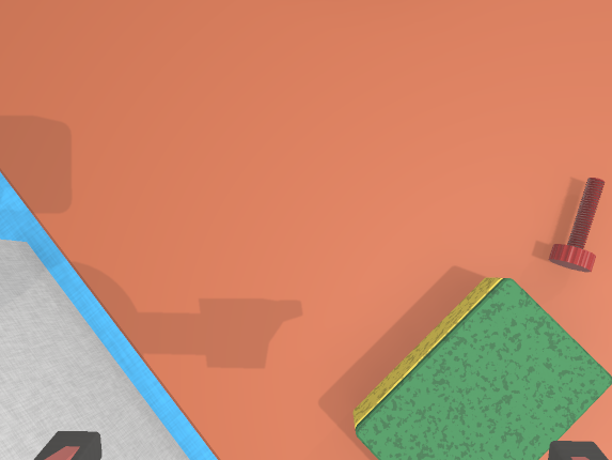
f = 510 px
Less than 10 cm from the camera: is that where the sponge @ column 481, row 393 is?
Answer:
No.
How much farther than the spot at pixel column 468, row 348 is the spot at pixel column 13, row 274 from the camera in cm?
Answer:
Depth difference is 58.0 cm.
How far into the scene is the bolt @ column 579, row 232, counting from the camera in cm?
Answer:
It's about 24.2 cm away.
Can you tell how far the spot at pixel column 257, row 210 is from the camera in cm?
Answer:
The camera is 26.4 cm from the spot at pixel column 257, row 210.
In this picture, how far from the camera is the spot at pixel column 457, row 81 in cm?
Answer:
About 26.4 cm.
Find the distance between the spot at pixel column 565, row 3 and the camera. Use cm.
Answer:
About 26.4 cm.
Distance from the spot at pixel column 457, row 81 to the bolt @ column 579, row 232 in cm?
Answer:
That's roughly 9.6 cm.
